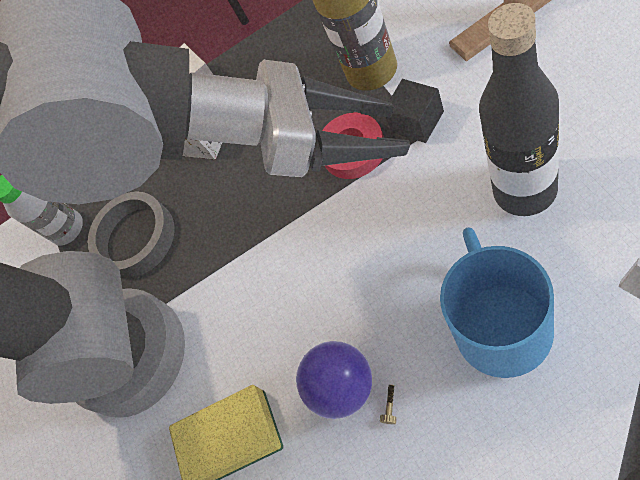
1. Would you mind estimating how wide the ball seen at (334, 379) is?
I'd put it at 6.4 centimetres.
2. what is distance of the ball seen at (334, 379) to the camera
The depth is 54.3 centimetres.
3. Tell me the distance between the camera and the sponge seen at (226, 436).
Its depth is about 59.0 centimetres.
